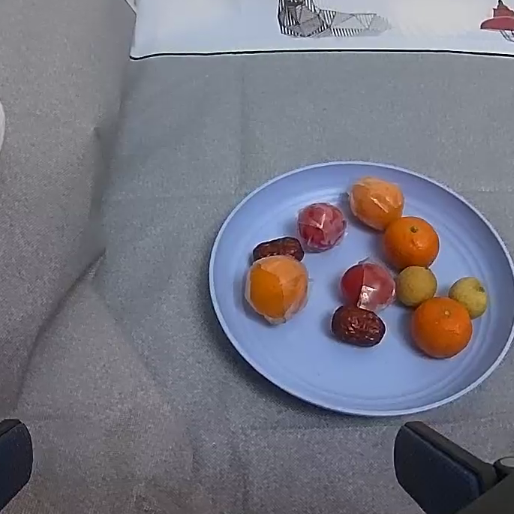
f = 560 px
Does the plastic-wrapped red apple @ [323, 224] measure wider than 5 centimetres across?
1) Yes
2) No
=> 2)
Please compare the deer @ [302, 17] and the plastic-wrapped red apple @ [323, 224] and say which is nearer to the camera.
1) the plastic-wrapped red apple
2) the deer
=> 1)
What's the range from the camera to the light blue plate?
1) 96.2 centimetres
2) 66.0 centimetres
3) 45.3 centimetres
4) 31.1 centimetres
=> 4)
